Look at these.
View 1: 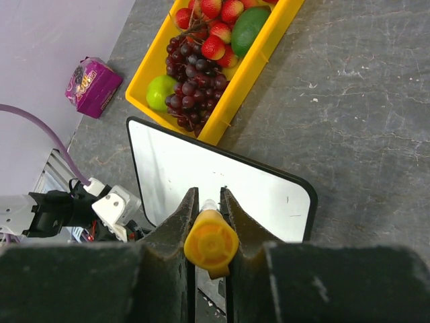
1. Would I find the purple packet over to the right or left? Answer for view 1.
left
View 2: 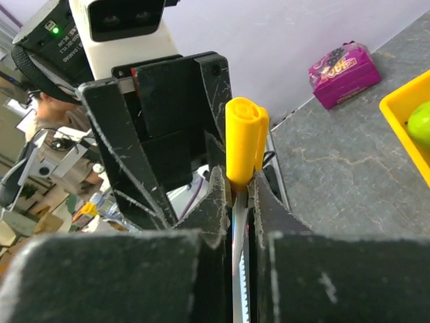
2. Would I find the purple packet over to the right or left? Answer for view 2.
right
